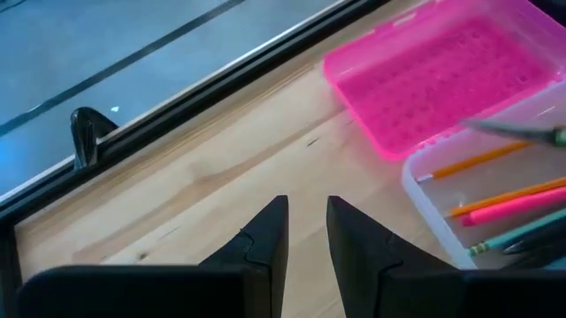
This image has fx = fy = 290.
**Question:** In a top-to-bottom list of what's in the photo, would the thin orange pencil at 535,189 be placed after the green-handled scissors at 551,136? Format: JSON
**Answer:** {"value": "yes"}

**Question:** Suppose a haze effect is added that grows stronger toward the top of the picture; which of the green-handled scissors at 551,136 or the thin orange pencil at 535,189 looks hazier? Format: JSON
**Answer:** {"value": "the green-handled scissors"}

